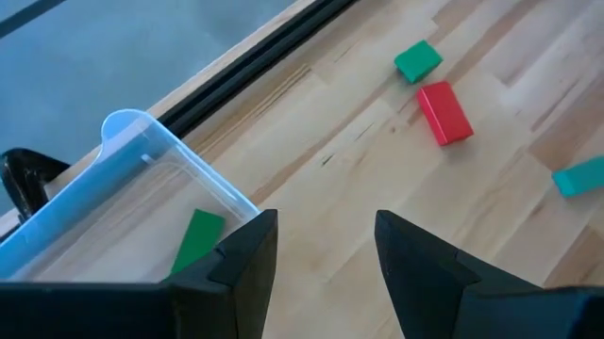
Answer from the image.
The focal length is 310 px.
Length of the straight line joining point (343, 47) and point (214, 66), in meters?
0.135 meters.
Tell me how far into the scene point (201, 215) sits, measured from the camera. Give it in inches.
9.9 inches.
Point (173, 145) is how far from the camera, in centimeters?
28.0 centimeters.
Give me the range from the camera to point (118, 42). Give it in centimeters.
128.5 centimeters.
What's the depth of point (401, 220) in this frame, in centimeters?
9.6 centimeters.
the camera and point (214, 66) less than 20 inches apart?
Yes.
